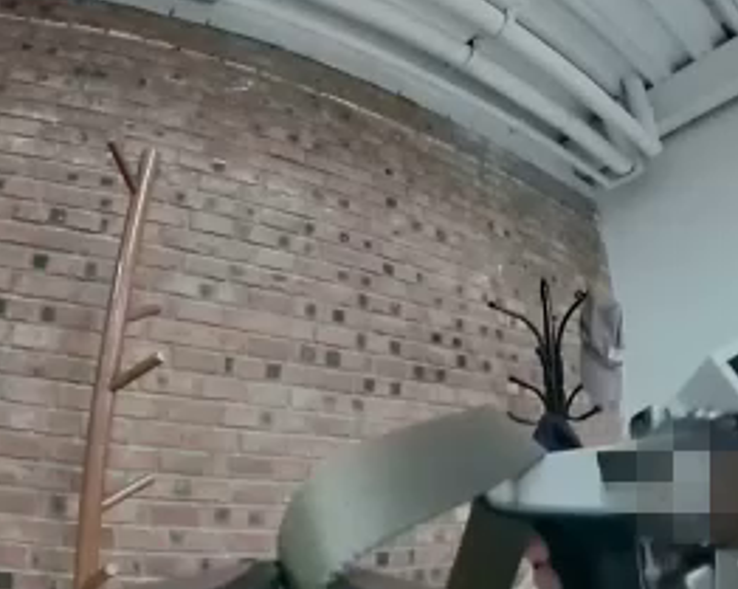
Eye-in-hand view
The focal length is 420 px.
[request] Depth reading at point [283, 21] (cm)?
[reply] About 123.7 cm.
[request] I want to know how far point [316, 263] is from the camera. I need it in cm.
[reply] About 114.7 cm.
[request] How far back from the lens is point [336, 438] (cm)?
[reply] About 101.8 cm.
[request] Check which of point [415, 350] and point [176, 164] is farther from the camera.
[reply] Point [415, 350].
